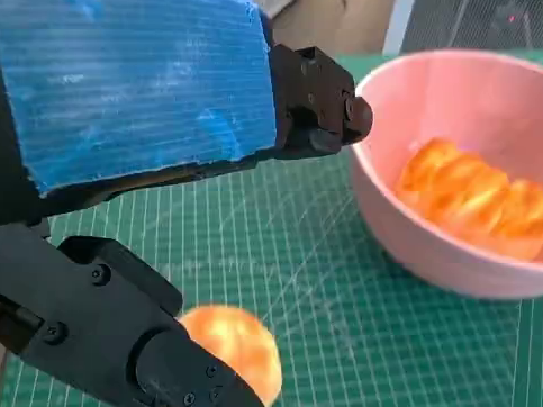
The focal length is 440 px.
How far is point <186, 222> from me, looking through this camera, in inches? Answer: 13.3
what's the real distance point <186, 222> to point <235, 235>
Measure in inches. Answer: 1.6
checking depth order, point <287, 368> or point <235, 235> nearer the camera? Answer: point <287, 368>
